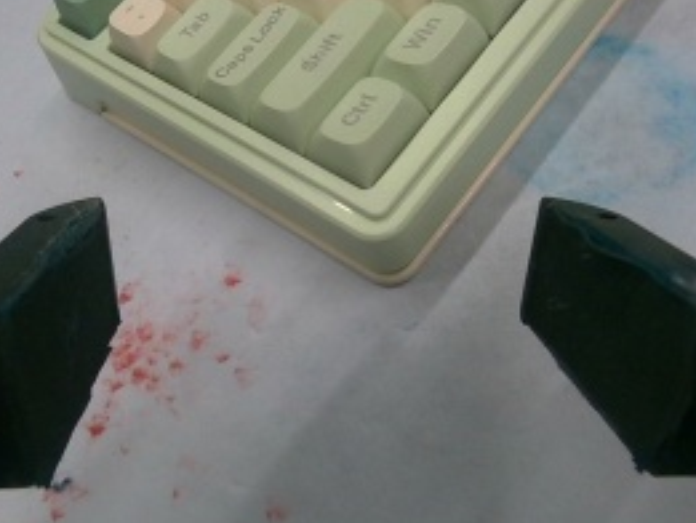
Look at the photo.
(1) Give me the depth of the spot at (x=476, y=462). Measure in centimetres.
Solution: 11.5 centimetres
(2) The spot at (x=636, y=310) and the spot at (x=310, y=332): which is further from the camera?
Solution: the spot at (x=310, y=332)
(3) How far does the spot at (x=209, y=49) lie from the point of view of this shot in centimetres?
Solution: 14.6 centimetres
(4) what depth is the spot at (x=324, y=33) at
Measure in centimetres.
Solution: 13.8 centimetres
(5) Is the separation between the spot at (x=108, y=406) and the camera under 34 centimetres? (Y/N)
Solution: Y
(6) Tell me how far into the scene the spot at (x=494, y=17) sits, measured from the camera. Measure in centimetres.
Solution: 13.4 centimetres
